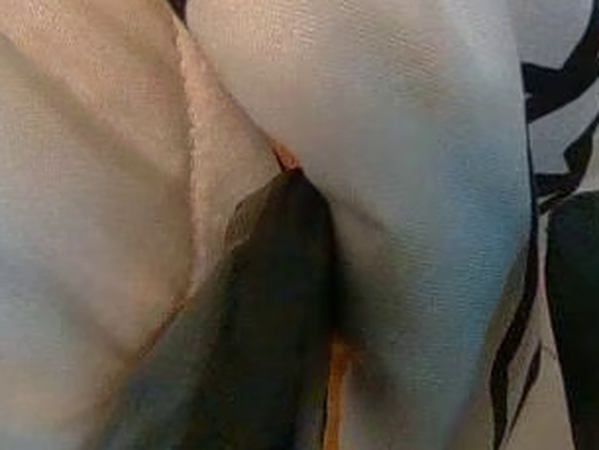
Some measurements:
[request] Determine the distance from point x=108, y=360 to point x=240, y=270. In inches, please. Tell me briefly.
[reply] I get 1.3 inches.
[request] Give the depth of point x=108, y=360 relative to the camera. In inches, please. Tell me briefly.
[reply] Around 3.9 inches.
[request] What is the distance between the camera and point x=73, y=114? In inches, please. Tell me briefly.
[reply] That's 3.7 inches.
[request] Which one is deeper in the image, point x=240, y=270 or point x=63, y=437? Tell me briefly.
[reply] Looks like point x=63, y=437.
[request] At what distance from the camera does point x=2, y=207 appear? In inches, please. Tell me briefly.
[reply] Looks like 3.7 inches.
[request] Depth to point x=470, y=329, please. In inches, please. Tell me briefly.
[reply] Close to 3.4 inches.
